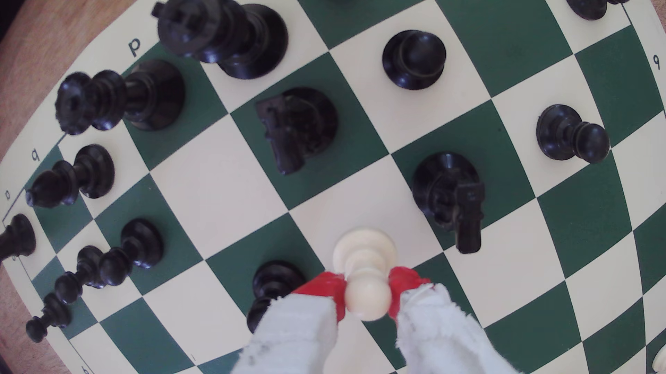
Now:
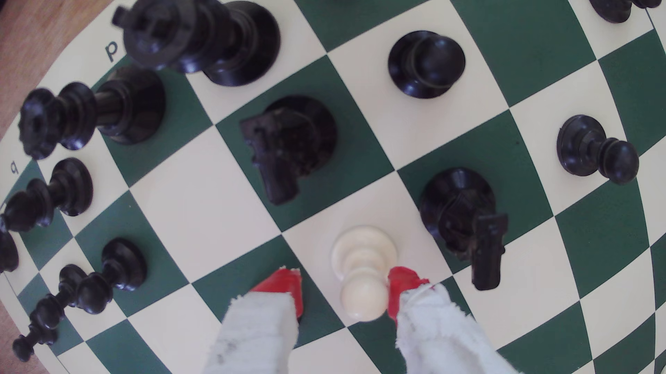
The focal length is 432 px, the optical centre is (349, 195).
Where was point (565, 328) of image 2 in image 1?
[552, 307]
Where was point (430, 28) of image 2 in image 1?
[419, 27]
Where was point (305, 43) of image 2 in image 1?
[309, 42]
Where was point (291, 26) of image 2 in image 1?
[297, 26]
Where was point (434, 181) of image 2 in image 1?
[424, 163]
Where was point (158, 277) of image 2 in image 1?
[174, 255]
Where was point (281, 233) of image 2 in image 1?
[288, 211]
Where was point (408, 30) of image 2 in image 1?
[400, 30]
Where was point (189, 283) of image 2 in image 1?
[203, 259]
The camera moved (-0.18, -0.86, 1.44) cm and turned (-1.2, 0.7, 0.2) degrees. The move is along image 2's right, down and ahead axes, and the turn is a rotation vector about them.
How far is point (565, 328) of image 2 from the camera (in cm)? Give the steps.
Same point in image 1: (552, 307)
Lens distortion: too large to triangulate
Depth by eye ≈ 13.0 cm
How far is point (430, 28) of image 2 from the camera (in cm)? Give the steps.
Same point in image 1: (419, 27)
Lens distortion: too large to triangulate
Depth by eye ≈ 10.5 cm
